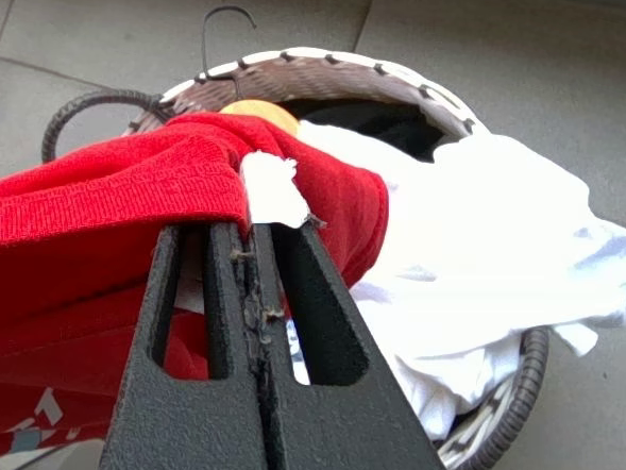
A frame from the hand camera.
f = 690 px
| the point at <513, 366> camera range | 478 millimeters |
| the laundry basket located at <341, 65> distance from viewpoint | 556 millimeters |
| which farther the point at <476, 420> or the point at <404, 7> | the point at <404, 7> |
| the point at <474, 222> camera depth | 487 millimeters |
| farther from viewpoint the point at <497, 234> vs the point at <40, 61> | the point at <40, 61> |
| depth at the point at <247, 102> | 573 millimeters |
